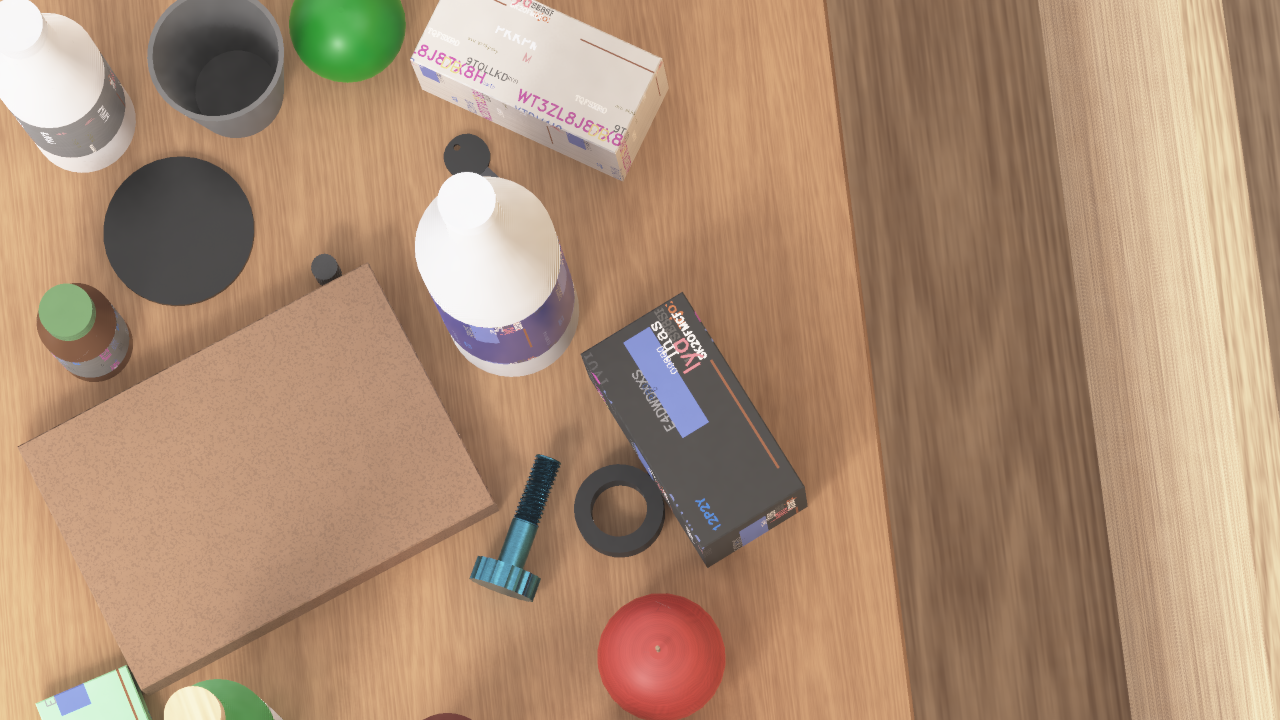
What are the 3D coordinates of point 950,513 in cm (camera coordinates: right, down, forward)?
(21.5, 10.6, 358.9)

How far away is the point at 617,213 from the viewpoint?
2.971 meters

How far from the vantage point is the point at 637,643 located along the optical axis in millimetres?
2860

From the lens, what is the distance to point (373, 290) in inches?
115.73

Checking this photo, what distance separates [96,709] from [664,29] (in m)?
0.507

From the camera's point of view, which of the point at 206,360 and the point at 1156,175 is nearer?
the point at 1156,175

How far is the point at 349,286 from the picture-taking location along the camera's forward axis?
9.648ft

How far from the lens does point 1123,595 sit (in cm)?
347.1

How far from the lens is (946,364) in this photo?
3608 millimetres

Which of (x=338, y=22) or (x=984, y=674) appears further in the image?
(x=984, y=674)

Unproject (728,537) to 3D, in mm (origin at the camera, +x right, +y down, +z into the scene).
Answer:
(49, 98, 2873)

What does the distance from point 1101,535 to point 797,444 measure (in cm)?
68.3

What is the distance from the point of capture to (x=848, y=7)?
12.000 ft

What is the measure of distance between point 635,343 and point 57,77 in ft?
1.150

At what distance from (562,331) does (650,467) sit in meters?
0.098

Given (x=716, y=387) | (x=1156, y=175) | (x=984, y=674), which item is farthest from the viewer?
(x=984, y=674)

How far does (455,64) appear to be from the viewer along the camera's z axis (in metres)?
2.916

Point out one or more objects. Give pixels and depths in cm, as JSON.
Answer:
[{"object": "box", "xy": [543, 78], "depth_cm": 291.2}, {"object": "cap", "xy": [325, 269], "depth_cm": 295.0}]
